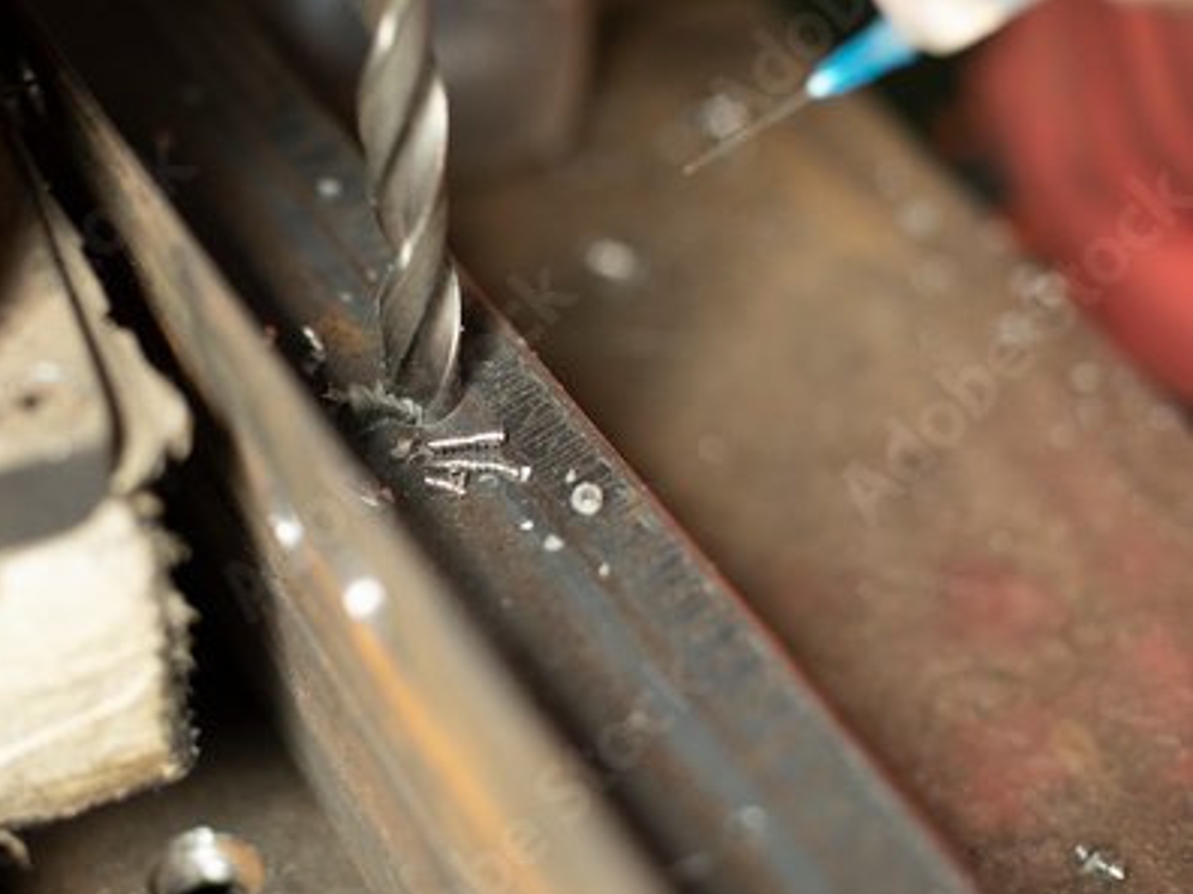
<question>What's the depth to the blue nozzle?</question>
<answer>13.4 inches</answer>
<question>From this photo, how wide is the blue nozzle?</question>
<answer>0.3 inches</answer>
<question>Guess how far the drilled hole in metal is from the lens.</question>
<answer>11.2 inches</answer>
